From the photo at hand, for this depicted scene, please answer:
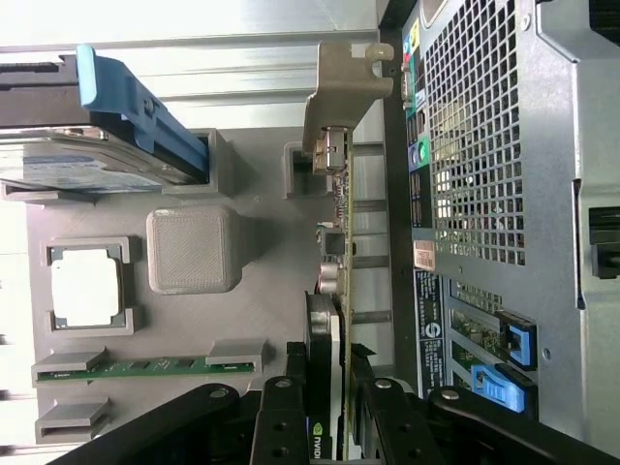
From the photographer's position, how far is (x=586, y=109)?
103 mm

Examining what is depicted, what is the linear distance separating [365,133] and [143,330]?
0.682ft

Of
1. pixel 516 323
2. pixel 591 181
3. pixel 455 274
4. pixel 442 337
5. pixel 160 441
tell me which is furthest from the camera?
pixel 442 337

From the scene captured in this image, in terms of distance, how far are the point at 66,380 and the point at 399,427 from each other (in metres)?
0.234

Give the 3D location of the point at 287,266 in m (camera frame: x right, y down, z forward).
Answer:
(-0.015, 0.021, 0.266)

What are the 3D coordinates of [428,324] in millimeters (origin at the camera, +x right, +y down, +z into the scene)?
(81, 59, 257)

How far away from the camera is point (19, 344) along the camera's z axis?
10.57 inches

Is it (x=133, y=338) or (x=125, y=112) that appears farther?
(x=133, y=338)

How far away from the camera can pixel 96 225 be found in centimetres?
25.8

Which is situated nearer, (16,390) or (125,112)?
(125,112)

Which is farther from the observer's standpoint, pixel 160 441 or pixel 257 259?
pixel 257 259

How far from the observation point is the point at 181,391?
26.4 centimetres

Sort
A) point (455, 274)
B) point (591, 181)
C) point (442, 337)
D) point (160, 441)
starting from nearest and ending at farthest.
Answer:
point (160, 441) < point (591, 181) < point (455, 274) < point (442, 337)

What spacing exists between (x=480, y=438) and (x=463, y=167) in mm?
122

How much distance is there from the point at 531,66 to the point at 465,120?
0.169 ft

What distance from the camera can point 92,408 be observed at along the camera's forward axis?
0.255 meters

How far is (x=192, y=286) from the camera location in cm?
12.7

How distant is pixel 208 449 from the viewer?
93mm

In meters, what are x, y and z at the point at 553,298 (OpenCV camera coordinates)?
(0.075, 0.019, 0.115)

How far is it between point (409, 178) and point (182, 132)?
0.484 feet

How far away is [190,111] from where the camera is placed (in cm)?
26.5

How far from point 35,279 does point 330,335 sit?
23.4 cm

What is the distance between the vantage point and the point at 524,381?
0.131 metres
